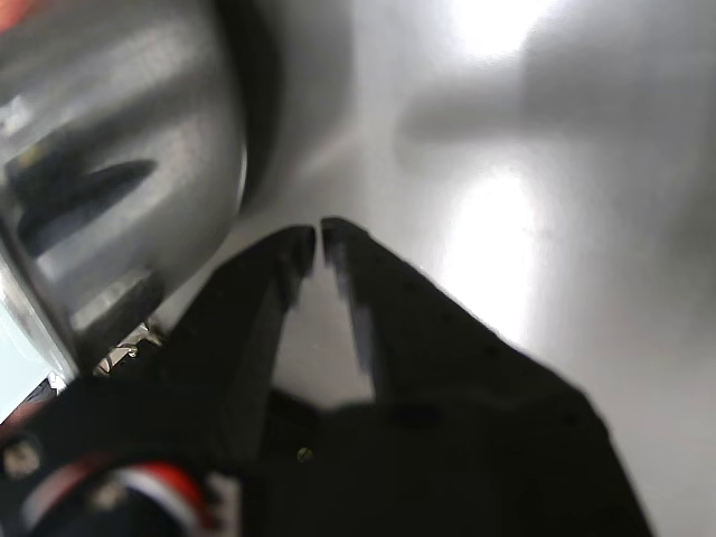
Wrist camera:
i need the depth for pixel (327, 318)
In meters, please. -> The camera is 0.216 meters from pixel (327, 318).
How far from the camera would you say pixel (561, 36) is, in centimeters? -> Somewhere near 8.9 centimeters.
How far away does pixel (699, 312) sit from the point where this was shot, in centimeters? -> Roughly 10.8 centimeters from the viewpoint.
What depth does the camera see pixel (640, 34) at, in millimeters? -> Maybe 77 millimeters.
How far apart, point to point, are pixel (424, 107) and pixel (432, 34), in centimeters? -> I'd say 2.3 centimeters.
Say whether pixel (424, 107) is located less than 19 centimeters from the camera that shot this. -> Yes.
